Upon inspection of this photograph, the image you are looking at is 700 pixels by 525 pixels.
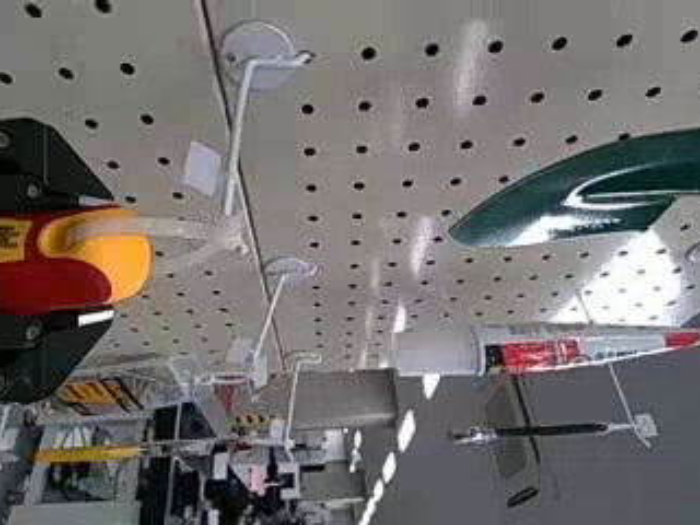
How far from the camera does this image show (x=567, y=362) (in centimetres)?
31.5

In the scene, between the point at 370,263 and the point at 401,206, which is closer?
the point at 401,206

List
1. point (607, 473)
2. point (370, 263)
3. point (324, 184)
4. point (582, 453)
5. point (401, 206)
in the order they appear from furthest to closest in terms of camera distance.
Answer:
point (582, 453) > point (607, 473) > point (370, 263) > point (401, 206) > point (324, 184)

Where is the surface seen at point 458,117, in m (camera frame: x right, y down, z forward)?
(0.057, -0.078, 0.258)

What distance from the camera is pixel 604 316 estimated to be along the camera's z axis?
476 millimetres

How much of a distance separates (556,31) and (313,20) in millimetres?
112

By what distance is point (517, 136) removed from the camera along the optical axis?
274 millimetres

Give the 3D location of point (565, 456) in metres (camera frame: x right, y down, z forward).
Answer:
(1.200, 1.090, 2.775)

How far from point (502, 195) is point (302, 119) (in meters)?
0.129

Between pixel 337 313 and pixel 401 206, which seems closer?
pixel 401 206

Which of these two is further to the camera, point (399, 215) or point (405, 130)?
point (399, 215)

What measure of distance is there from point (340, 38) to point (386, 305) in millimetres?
252

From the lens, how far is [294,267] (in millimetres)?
357

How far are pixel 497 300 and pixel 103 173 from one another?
333mm

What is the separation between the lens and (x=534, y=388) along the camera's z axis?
9.421ft

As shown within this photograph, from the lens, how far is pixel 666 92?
0.861 feet

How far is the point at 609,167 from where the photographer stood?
0.527 feet

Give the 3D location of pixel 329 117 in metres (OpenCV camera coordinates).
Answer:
(-0.012, -0.076, 0.248)

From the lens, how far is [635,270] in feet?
1.347

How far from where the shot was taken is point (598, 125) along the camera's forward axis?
275mm

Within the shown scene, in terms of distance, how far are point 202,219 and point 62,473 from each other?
2.545 metres

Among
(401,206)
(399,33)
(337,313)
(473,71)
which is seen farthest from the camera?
(337,313)

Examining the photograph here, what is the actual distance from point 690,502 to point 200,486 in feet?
6.705
